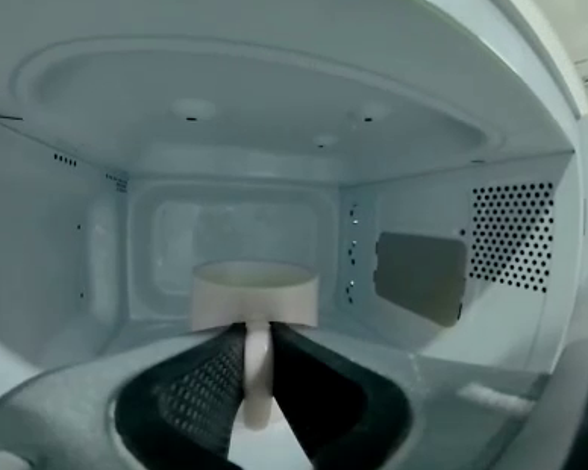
Given the pale cup at pixel [253, 293] and the surface at [390, 214], return the one farther from the camera. Answer: It would be the surface at [390, 214].
Give me the range from the camera to the surface at [267, 196]. Answer: Looks like 0.286 meters.
Check whether the distance from the camera to the surface at [396, 338] exceeds 0.1 meters. Reply YES or NO. Answer: YES
